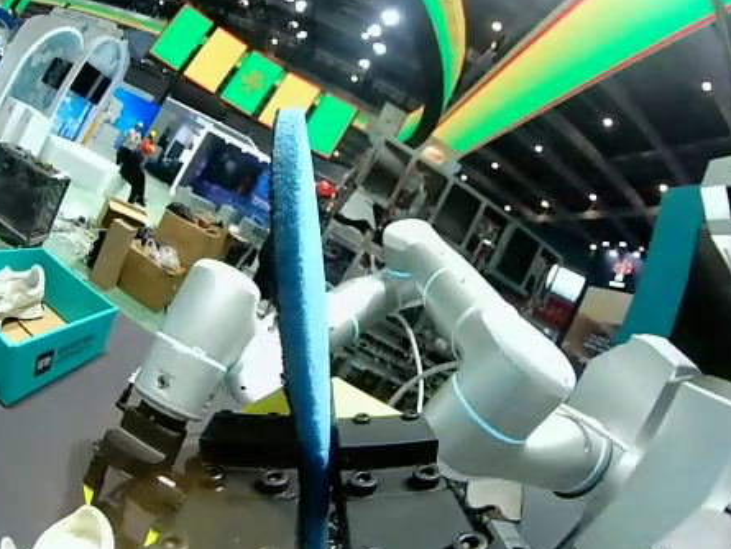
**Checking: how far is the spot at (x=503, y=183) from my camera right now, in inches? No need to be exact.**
278in.

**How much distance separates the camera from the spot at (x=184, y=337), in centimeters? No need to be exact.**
34cm.

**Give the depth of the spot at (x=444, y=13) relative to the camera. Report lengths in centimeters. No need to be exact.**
358cm.

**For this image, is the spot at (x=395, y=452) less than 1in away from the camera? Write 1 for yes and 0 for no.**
0

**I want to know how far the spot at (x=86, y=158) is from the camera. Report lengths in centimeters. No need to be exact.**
361cm.

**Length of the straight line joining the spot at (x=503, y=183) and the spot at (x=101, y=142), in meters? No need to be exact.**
8.21m.

